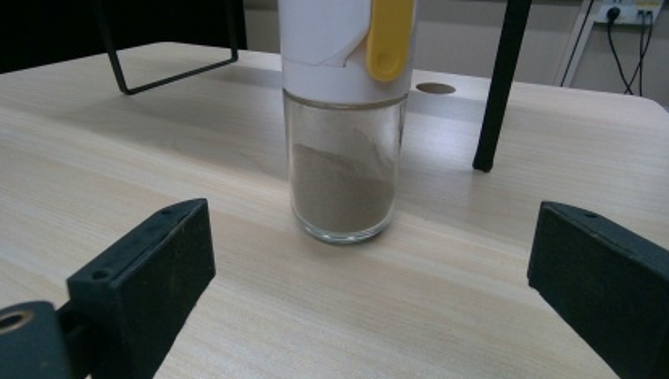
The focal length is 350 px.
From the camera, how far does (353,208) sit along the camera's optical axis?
19.6 cm

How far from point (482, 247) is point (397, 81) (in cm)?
11.3

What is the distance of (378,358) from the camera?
14.9 cm

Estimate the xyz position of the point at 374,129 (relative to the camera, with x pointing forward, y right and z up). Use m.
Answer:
(0.175, 0.020, 0.030)

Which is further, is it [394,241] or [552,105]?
[552,105]

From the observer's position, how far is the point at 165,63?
563 millimetres

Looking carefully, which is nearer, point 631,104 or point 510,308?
point 510,308

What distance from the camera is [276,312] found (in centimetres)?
16.9

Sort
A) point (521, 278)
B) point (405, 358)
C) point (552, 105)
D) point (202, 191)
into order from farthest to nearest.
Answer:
point (552, 105)
point (202, 191)
point (521, 278)
point (405, 358)

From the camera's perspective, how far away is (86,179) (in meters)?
0.27

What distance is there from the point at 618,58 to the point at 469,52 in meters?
0.46

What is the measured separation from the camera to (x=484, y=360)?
0.15m

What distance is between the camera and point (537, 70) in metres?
1.24

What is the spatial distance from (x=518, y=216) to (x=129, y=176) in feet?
0.94

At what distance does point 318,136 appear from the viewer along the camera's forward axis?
0.18m

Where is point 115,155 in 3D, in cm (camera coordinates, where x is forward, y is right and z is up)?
(30.1, -18.9, 2.9)

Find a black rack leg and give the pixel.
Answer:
(497, 84)

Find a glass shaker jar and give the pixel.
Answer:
(345, 162)

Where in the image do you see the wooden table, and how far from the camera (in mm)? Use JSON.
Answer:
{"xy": [158, 141], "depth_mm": 324}

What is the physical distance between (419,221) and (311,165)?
0.09 meters
